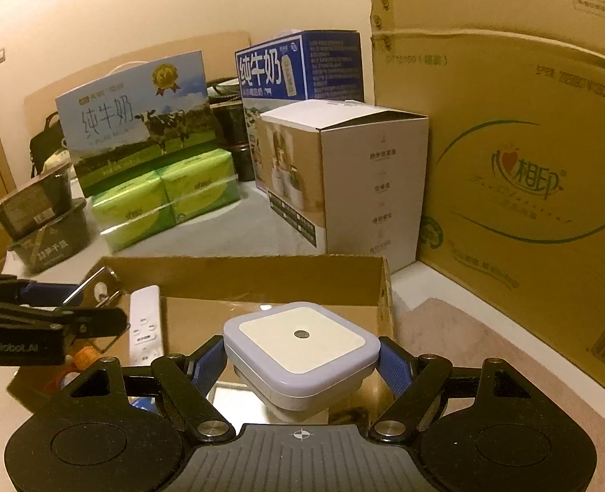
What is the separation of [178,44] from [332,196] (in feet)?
5.371

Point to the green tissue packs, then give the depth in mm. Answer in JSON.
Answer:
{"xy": [165, 195], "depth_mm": 462}

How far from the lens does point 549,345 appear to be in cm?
21.7

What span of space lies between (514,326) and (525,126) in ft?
0.652

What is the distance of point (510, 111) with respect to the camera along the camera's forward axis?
0.188 m

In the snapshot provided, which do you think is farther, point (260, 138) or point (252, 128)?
point (252, 128)

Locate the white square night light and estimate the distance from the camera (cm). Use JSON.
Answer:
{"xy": [302, 340], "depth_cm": 12.2}

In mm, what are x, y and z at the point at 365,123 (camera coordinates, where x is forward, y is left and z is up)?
(234, -52, 103)

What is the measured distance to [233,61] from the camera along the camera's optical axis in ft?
4.888

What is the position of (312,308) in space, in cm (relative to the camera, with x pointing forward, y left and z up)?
(14.9, -0.5, -3.1)

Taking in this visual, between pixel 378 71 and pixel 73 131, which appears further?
pixel 73 131

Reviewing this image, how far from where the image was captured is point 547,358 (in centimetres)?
20.9

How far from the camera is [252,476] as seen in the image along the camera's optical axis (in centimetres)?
4.1

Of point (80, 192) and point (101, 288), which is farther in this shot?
point (80, 192)

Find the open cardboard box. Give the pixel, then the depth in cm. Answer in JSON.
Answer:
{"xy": [261, 280], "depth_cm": 30.0}

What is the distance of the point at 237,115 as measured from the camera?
0.556 metres

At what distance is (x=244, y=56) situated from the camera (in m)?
0.424

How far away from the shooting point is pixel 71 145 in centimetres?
38.0

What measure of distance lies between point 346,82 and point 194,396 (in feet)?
1.266

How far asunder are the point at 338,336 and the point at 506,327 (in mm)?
238
